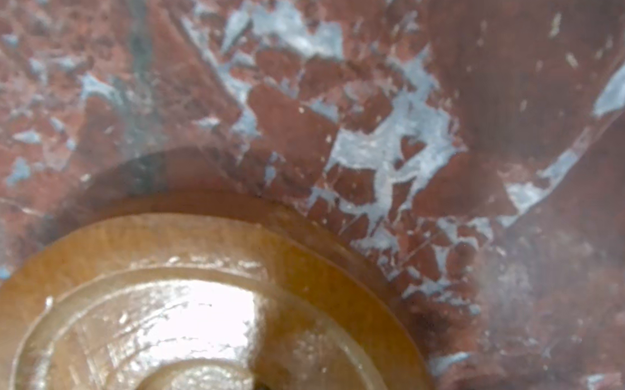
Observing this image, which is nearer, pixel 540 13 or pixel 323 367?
pixel 540 13

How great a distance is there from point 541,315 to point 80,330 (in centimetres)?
10.5

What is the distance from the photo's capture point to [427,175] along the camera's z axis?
0.076m

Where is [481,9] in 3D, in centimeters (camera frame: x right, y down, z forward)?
(3.1, -3.1, 6.5)

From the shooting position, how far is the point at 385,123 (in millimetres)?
74

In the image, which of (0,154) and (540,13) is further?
(0,154)

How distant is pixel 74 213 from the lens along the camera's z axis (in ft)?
0.296

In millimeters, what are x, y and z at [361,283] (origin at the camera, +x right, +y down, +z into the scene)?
(11, 17, 77)

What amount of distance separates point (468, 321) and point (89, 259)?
0.083 m

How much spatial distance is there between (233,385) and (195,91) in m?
0.064

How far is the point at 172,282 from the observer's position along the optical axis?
82 mm

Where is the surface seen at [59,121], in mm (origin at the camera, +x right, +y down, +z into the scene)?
(-50, -14, 83)

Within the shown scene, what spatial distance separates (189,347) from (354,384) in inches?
1.50

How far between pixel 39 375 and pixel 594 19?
0.136 m

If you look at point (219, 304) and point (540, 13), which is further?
point (219, 304)

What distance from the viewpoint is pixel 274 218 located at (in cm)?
7.9

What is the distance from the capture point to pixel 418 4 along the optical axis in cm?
6.6

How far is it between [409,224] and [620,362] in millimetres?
65

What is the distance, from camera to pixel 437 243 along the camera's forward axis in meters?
0.082

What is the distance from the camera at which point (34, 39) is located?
7.8 centimetres

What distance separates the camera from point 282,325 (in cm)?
8.4
